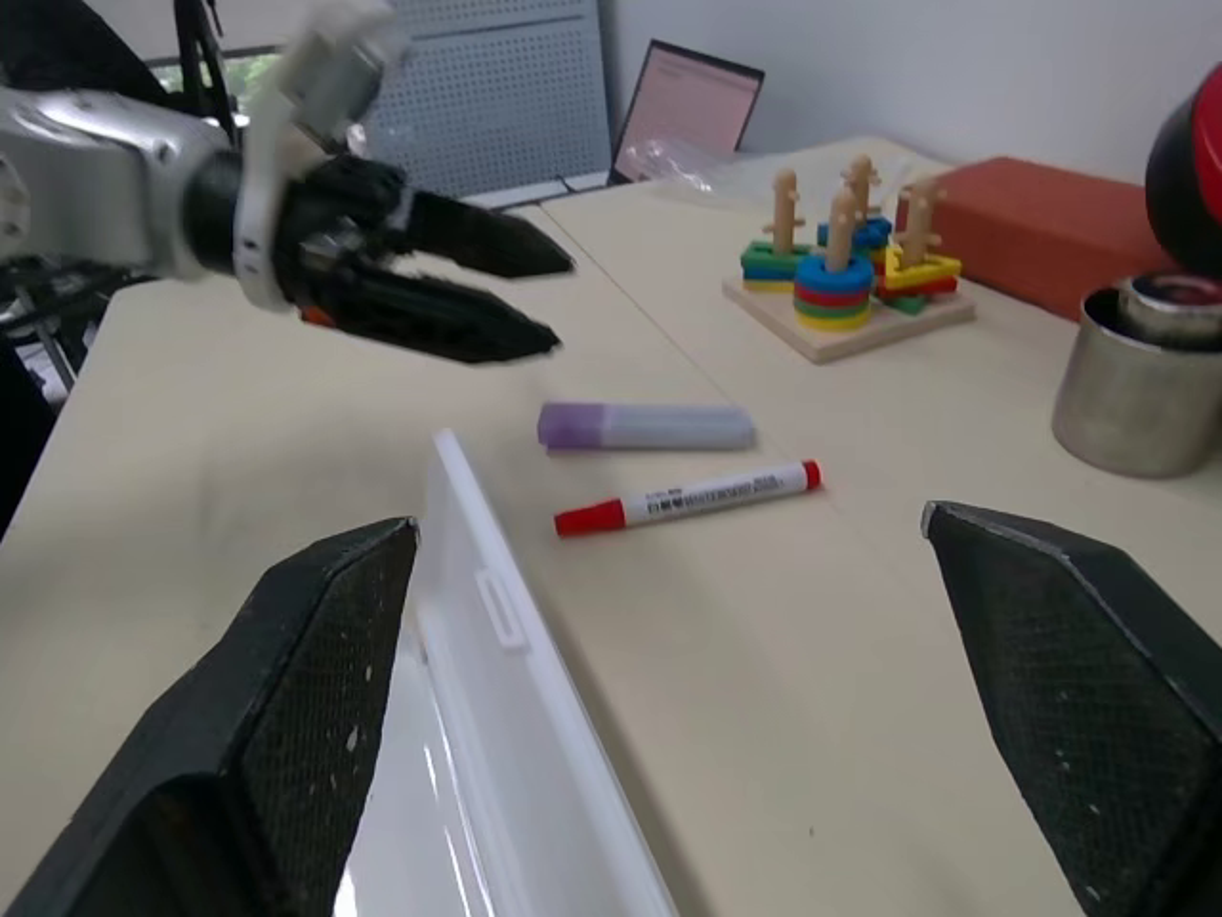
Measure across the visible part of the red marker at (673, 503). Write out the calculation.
True span ≈ 13.1 cm
Edges: (555, 527), (819, 474)
Span in the image = √((819 - 555)² + (527 - 474)²) = 269 px
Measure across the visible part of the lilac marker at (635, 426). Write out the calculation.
True span ≈ 11.3 cm
Edges: (539, 426), (753, 426)
Span in the image = 753 - 539 = 214 px
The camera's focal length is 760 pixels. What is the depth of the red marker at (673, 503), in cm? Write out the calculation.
Depth = focal length × true span / span in the image = 760 × 13.1 / 269 = 37.0 cm
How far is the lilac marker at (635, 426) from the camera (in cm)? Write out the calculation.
Depth = focal length × true span / span in the image = 760 × 11.3 / 214 = 40.1 cm
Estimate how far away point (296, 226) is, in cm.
26.6
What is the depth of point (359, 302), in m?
0.271
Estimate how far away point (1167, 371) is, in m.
0.330
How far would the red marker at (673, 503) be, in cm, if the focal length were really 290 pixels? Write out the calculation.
Depth = focal length × true span / span in the image = 290 × 13.1 / 269 = 14.1 cm
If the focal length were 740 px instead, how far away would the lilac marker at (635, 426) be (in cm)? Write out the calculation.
Depth = focal length × true span / span in the image = 740 × 11.3 / 214 = 39.1 cm
